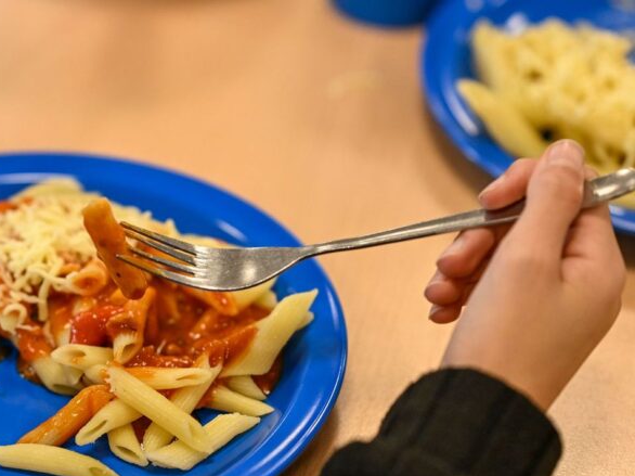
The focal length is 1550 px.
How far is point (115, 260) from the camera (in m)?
0.591
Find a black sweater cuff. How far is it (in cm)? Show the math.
Location: (478, 436)
Edges: (404, 393), (549, 473)
Apparent span = √((549 − 404)² + (473 − 393)²) = 166 px
True span ≈ 5.4 cm
Depth = focal length × true span / apparent span = 1550 × 5.4 / 166 = 50.4 cm
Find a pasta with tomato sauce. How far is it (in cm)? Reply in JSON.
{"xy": [75, 325], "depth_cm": 60.7}
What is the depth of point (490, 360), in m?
0.518
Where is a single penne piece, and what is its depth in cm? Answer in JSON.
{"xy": [51, 462], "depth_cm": 56.4}
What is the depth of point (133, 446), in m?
0.577
